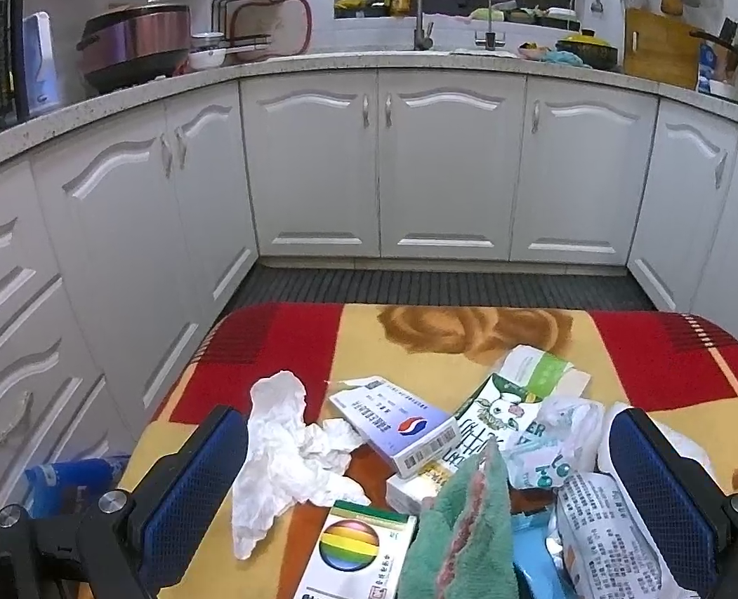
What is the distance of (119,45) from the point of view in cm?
85.0

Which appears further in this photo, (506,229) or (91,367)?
(506,229)

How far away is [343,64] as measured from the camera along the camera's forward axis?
3.871 feet

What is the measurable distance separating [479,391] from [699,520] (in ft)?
0.79

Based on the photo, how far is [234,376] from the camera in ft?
1.24

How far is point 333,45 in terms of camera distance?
162.5 cm

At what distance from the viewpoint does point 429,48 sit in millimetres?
1482

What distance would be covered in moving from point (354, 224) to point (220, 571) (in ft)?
4.40

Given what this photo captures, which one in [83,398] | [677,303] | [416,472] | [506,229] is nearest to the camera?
[416,472]

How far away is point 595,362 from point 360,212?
1.18 meters

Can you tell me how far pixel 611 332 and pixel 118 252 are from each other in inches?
33.89

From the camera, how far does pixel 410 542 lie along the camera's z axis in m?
0.21

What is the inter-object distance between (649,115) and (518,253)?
68.7 cm

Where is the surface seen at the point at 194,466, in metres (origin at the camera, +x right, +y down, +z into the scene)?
(-0.039, 0.036, 0.085)

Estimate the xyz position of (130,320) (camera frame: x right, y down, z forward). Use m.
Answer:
(-0.512, 0.046, 0.825)

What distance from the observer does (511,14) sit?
1.50 m

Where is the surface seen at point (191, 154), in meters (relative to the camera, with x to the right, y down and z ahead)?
(-0.481, -0.377, 1.036)

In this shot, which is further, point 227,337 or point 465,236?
point 465,236

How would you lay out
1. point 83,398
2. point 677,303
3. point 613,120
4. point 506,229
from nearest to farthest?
point 83,398 < point 677,303 < point 613,120 < point 506,229

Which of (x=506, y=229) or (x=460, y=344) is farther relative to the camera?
(x=506, y=229)

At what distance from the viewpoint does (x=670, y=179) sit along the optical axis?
3.483ft

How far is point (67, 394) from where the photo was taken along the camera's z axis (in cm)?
61.6

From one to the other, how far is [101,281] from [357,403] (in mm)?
673
